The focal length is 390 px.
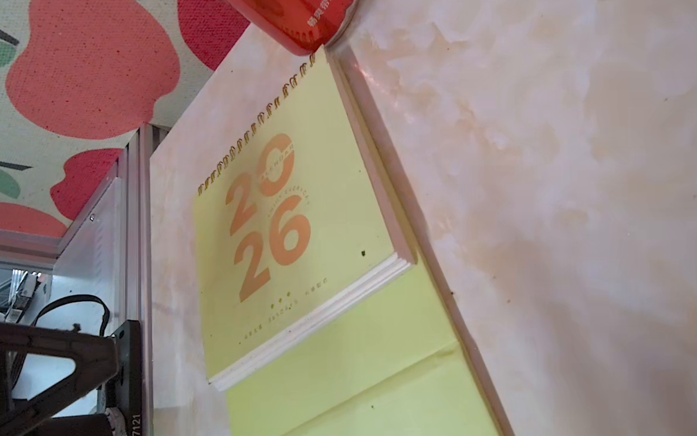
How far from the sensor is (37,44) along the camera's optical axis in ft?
1.20

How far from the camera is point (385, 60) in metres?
0.22

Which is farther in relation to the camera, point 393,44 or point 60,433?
point 60,433

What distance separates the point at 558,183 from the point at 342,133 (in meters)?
0.11

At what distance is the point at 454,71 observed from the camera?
0.19m

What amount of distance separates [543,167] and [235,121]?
236 mm

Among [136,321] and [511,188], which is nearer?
[511,188]

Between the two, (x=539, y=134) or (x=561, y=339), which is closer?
(x=561, y=339)

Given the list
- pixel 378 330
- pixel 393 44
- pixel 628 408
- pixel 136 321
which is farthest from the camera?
pixel 136 321

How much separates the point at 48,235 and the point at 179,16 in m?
0.41

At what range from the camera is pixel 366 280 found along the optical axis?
0.597 ft

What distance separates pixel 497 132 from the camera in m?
0.17

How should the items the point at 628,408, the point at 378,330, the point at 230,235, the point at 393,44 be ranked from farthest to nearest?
the point at 230,235 → the point at 393,44 → the point at 378,330 → the point at 628,408

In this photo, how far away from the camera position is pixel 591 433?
0.12 m

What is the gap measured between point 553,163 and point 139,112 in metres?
0.45

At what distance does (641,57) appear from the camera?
0.14 m

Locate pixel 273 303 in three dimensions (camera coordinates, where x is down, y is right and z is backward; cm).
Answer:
(4.6, -4.3, -22.0)

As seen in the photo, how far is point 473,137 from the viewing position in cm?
17.7

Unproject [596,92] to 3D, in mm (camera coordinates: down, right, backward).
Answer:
(-41, 87, -147)

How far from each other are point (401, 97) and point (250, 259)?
0.408 feet

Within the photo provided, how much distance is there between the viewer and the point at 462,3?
200 millimetres

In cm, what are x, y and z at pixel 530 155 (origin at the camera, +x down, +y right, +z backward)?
(-2.2, 7.0, -15.8)

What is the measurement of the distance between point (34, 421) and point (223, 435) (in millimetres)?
122
